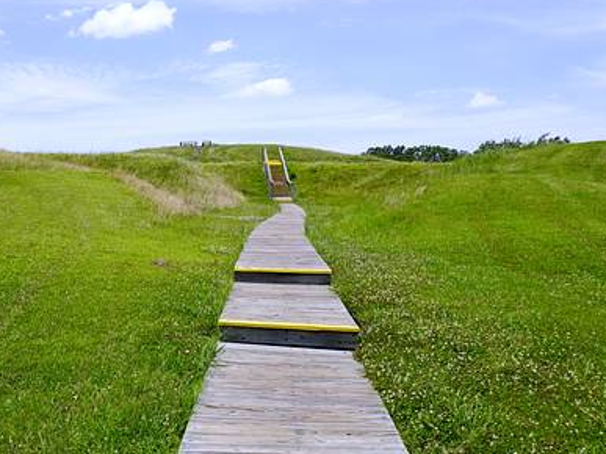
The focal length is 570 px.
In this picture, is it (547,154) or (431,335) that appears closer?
(431,335)

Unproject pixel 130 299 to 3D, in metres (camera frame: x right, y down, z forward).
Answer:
(-3.00, 1.27, 9.50)

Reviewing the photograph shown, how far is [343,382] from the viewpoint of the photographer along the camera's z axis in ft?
23.1

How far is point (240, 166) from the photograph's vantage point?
1644 inches

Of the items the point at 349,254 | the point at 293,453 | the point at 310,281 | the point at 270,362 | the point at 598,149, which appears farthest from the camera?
the point at 598,149

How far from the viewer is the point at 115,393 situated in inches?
250

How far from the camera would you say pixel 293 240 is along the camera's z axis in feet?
52.8

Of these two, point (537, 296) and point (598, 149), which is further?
point (598, 149)

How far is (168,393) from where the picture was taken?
6.35 meters

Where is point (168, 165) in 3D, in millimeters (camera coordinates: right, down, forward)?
(-8493, -3879, 34941)

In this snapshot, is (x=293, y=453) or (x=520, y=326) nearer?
(x=293, y=453)

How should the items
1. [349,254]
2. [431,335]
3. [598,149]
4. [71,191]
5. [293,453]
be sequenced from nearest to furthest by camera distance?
[293,453], [431,335], [349,254], [71,191], [598,149]

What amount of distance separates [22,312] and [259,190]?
28387 millimetres

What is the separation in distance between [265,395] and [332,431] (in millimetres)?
1019

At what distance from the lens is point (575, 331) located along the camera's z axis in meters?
9.65

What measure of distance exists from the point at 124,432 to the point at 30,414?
1.23 metres

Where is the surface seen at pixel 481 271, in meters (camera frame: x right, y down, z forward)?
(3.93, 1.03, 13.65)

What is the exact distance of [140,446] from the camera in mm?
5290

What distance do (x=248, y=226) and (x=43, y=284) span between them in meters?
10.2

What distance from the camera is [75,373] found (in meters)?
6.85

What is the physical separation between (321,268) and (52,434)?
690cm

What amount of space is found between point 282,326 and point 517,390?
121 inches

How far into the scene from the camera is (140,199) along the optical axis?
2182cm
